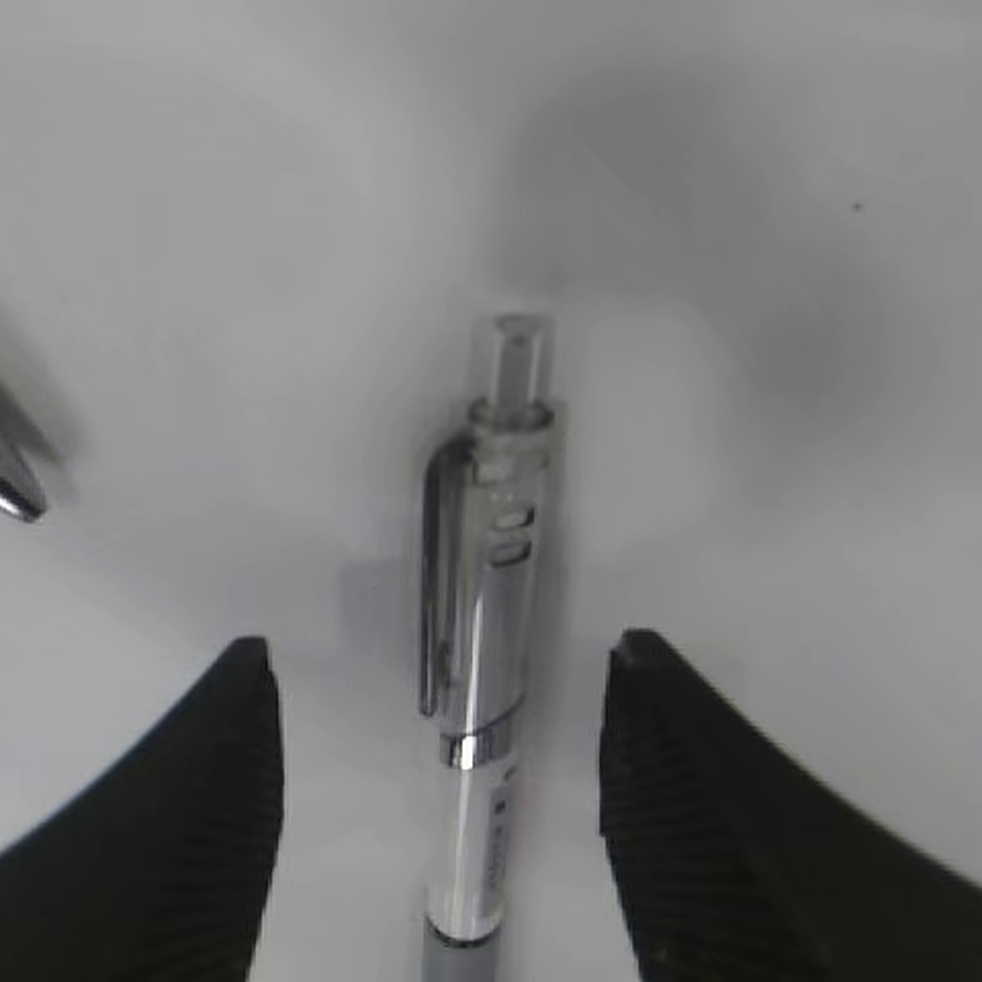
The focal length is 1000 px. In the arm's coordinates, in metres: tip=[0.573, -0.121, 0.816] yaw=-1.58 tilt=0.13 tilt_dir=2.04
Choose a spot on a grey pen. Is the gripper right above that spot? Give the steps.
Grey pen: pixel (481, 612)
Going straight down, the gripper lands at: (445, 587)
Gap right in the picture ≈ 0.005 m
Gap up in the picture ≈ -0.003 m
Picture right, in the arm's axes = (cos(yaw), sin(yaw)) = (cos(-1.58), sin(-1.58)) = (-0.009, -1.000)
Picture up, in the arm's axes = (-sin(yaw), cos(yaw)) = (1.000, -0.009)
Move = gap right · picture right + gap up · picture up = 0.005 · (-0.009, -1.000) + (-0.003) · (1.000, -0.009) = (-0.003, -0.005) m
Target = tip + move = (0.573, -0.121) + (-0.003, -0.005) = (0.570, -0.126) m
Distance to move = √((-0.003)² + (-0.005)²) = 0.006 m
Lined up (within 0.02 m)? 0.006 < 0.02, so yes
